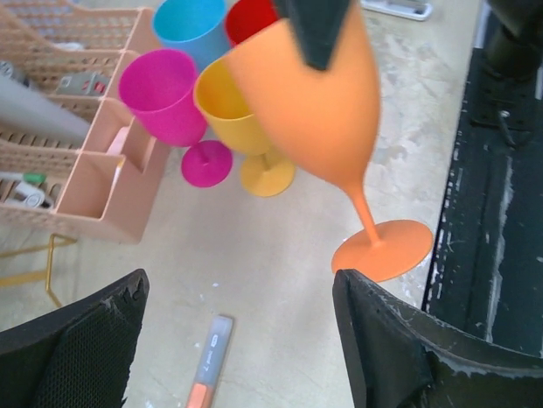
the marker @ column 219, row 334 left-right relation to gripper: Left.
forward end effector travel left to the marker @ column 219, row 334: 10.1 centimetres.
